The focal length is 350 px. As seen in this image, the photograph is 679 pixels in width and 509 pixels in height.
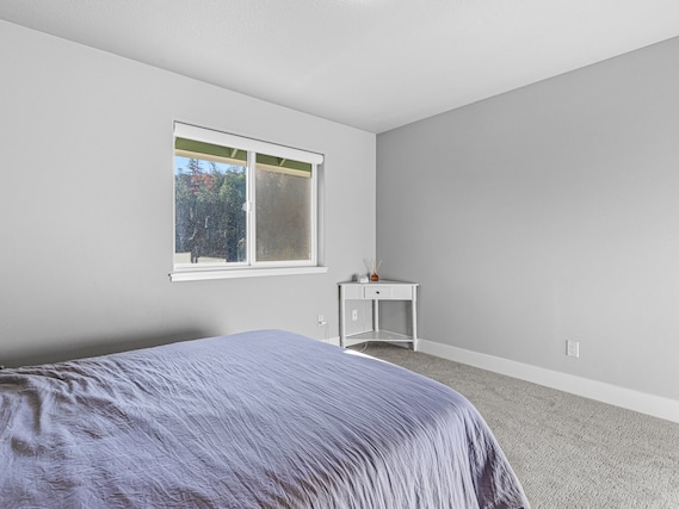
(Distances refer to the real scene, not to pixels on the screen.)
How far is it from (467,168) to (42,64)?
11.0 feet

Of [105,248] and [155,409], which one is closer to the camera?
[155,409]

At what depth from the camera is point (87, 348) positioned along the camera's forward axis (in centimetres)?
226

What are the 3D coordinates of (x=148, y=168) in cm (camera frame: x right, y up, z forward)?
(-141, 63, 253)

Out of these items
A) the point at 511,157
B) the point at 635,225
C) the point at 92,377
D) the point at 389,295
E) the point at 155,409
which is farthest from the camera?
the point at 389,295

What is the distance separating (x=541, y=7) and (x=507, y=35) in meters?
0.26

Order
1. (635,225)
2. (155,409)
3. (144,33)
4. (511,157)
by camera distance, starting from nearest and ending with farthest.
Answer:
(155,409) → (144,33) → (635,225) → (511,157)

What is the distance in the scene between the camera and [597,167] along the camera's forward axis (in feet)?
8.79

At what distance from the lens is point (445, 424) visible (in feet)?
3.88

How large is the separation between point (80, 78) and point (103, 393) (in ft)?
6.88

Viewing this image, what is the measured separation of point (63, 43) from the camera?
2172mm

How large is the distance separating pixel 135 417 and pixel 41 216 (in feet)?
5.66

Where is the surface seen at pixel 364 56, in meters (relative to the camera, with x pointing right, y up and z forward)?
(0.17, 1.39, 2.47)

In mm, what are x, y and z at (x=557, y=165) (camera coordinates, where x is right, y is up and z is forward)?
(1718, 707, 2862)

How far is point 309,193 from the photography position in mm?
3748

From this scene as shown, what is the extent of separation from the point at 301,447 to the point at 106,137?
242 centimetres

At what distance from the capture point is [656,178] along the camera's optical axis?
8.03ft

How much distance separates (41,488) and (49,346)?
1.77m

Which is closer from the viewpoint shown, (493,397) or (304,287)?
(493,397)

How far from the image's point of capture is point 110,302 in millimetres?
2361

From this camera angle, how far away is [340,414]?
1154 mm

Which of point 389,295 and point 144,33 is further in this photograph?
point 389,295

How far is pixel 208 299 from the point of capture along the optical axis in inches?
112
